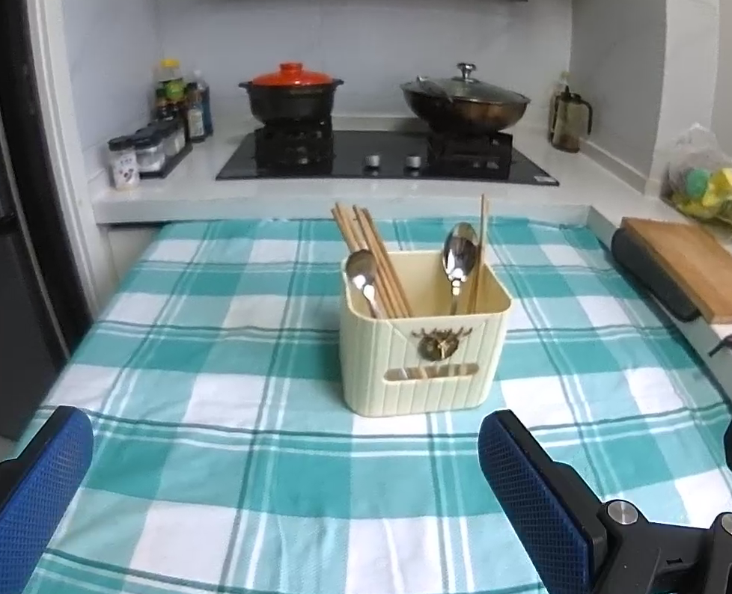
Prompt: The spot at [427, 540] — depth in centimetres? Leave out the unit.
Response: 34.9

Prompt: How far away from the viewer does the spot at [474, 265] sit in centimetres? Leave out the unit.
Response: 50.6

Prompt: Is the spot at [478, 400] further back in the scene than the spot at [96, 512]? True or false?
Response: True.

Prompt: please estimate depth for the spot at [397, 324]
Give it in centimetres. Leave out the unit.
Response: 40.6

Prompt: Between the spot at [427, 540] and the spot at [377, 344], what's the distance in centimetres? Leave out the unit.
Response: 18.0

